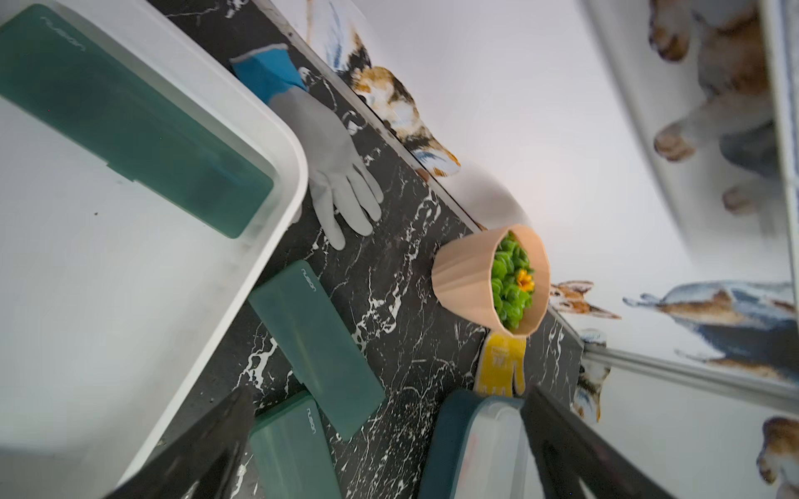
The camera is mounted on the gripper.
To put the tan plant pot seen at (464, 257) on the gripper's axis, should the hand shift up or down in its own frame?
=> down
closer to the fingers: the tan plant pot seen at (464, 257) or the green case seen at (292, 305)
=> the green case
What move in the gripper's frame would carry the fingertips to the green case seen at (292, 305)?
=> 103 mm to the left, 99 mm down and 172 mm forward
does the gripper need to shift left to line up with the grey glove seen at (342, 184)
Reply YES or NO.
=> YES
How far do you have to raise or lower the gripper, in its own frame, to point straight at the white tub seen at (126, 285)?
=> 51 mm down
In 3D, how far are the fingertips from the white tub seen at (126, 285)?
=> 271 mm
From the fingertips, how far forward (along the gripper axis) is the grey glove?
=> 263 mm
